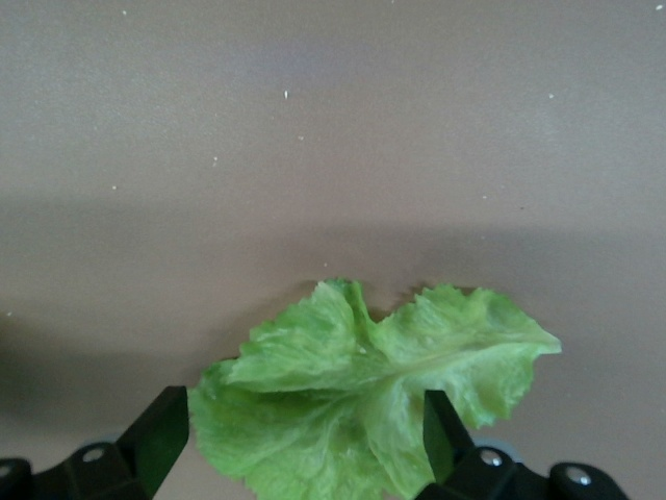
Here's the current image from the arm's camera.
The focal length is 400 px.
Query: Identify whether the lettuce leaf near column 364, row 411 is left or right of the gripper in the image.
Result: right
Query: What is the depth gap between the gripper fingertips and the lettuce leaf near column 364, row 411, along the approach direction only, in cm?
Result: 1.9 centimeters
